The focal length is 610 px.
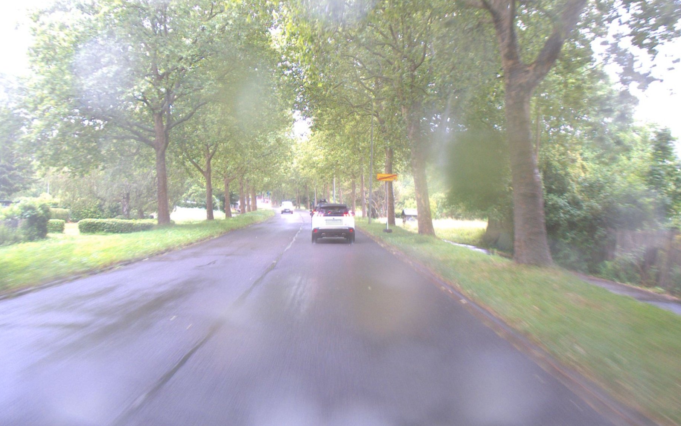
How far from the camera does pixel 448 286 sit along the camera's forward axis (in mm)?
11590

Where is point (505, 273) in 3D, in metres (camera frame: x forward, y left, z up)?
(12.04, -3.29, -1.14)

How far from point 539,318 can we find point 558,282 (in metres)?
4.18

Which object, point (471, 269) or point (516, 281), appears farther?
point (471, 269)

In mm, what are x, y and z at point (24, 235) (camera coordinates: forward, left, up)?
(38757, 19929, -1334)

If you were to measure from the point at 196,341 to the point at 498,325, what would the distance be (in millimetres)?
3820

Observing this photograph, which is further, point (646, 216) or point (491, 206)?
point (491, 206)

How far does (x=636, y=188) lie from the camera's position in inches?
894

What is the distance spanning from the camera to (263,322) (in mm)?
8026

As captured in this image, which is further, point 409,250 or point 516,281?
point 409,250

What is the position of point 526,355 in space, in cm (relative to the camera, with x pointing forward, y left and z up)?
(631, -193, -141)

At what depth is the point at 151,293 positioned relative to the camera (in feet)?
34.4

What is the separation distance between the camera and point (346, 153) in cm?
5777

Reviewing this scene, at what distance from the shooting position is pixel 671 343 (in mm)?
6063

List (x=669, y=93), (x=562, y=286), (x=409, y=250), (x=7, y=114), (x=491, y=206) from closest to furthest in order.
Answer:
(x=562, y=286)
(x=669, y=93)
(x=409, y=250)
(x=7, y=114)
(x=491, y=206)

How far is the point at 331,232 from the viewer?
23.6 meters

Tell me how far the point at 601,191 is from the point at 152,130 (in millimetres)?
24235

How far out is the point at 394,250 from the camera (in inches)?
790

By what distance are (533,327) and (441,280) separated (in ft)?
17.6

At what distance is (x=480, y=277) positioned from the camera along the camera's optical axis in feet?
38.6

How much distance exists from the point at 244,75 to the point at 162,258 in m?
19.7

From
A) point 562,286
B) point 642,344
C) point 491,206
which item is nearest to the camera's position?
point 642,344

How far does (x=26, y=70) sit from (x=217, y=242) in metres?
13.7
